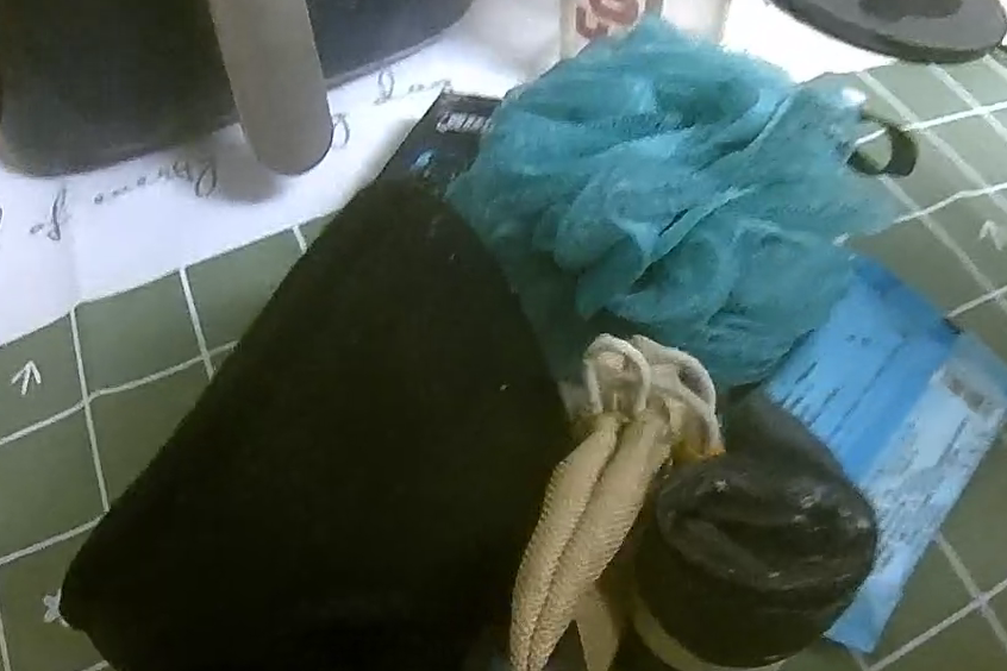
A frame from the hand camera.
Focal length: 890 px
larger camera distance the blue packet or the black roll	The blue packet
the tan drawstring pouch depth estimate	15.1 cm
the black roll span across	5.6 cm
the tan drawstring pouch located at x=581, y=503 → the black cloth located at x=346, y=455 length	4.3 cm
